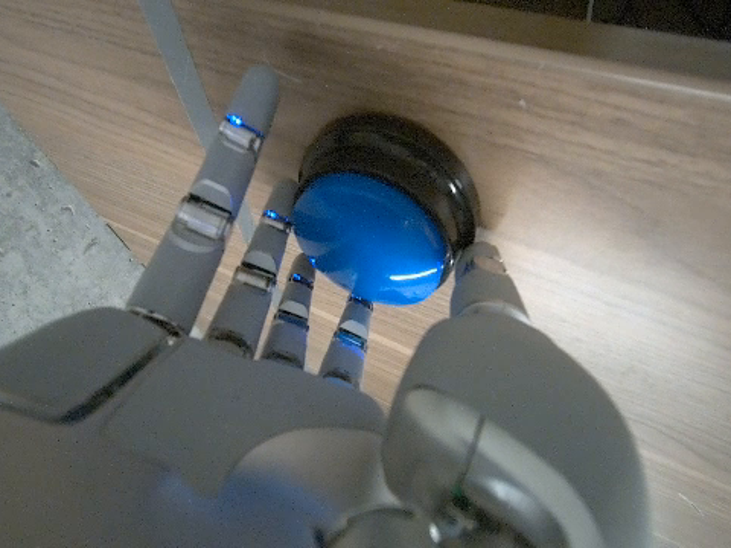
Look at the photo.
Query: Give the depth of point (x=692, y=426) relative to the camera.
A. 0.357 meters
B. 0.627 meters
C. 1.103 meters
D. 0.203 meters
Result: D. 0.203 meters
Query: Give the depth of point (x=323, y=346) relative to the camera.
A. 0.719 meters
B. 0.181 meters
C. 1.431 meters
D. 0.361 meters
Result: D. 0.361 meters
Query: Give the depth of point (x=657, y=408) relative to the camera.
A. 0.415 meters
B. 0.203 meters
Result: B. 0.203 meters
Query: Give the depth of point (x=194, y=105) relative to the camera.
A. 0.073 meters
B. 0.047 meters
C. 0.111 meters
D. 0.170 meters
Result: D. 0.170 meters
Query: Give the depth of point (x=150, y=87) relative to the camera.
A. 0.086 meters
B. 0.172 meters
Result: B. 0.172 meters
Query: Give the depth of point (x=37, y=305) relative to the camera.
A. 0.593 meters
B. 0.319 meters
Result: B. 0.319 meters
